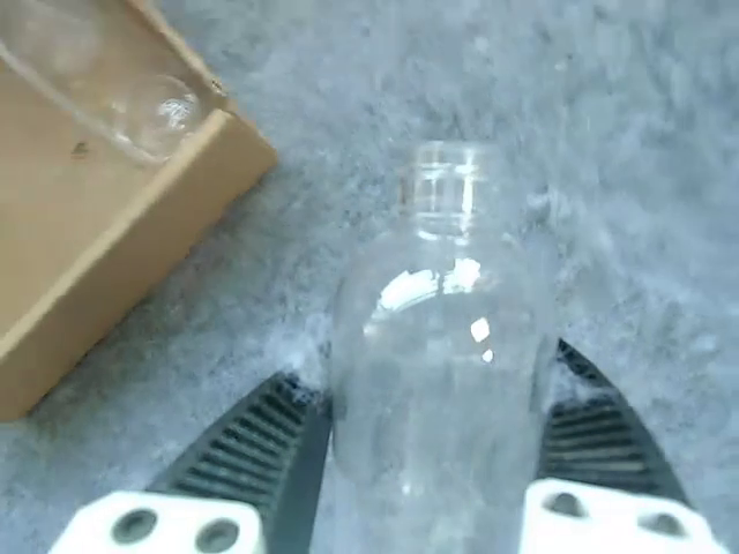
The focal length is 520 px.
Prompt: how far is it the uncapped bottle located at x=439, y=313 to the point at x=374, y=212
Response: 9.5 cm

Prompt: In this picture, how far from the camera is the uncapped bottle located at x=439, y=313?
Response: 10.2 cm

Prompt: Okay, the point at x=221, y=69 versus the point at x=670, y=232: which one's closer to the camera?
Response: The point at x=670, y=232

